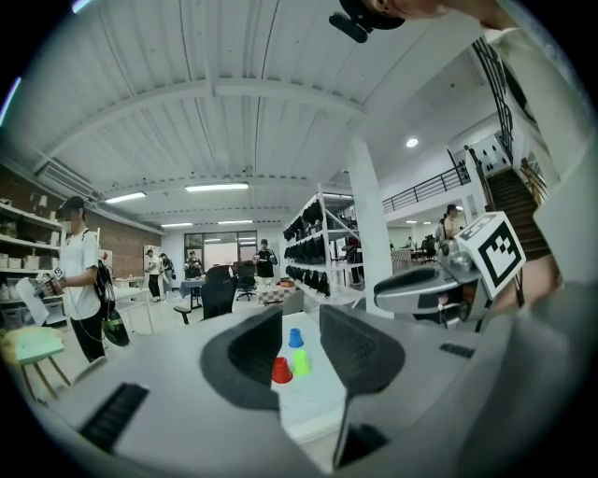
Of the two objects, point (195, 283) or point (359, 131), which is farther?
point (195, 283)

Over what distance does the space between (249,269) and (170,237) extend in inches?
145.49

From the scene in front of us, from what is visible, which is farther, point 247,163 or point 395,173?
point 395,173

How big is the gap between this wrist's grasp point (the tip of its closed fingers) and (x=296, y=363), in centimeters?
47.9

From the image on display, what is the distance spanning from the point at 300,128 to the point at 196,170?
2.05 metres

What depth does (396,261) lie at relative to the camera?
186.86 inches

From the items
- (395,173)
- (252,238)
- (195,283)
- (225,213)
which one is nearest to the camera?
(195,283)

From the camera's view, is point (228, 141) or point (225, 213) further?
point (225, 213)

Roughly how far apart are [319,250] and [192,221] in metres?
4.67

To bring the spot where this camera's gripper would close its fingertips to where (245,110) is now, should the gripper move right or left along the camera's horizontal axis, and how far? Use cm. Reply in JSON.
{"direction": "left", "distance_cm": 66.2}

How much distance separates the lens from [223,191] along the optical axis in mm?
3190

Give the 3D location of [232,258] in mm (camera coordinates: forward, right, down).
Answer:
(5032, -2563, 795)

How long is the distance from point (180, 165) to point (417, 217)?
891.1cm

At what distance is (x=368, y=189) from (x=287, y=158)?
1593mm

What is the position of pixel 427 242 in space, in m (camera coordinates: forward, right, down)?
(4.668, 5.317, 0.207)

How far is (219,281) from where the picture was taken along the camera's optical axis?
123.2 cm

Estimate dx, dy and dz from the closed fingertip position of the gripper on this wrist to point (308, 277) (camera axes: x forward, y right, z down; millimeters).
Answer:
(1803, 121, 511)

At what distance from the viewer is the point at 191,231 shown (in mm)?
4716

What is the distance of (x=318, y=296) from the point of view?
5.916 feet

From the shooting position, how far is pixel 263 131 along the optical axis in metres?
1.67

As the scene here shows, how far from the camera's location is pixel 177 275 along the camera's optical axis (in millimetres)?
4573

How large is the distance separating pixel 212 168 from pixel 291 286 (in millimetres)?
2641

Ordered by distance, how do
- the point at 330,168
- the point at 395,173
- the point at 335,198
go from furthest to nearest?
the point at 395,173
the point at 330,168
the point at 335,198

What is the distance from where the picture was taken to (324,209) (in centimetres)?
152.4

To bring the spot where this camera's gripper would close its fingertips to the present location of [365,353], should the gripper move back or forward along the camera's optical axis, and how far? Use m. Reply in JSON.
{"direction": "back", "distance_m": 0.048}

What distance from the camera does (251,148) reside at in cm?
199.0

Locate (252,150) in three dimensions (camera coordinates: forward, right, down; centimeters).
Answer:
(203.0, -76.5, -142.0)
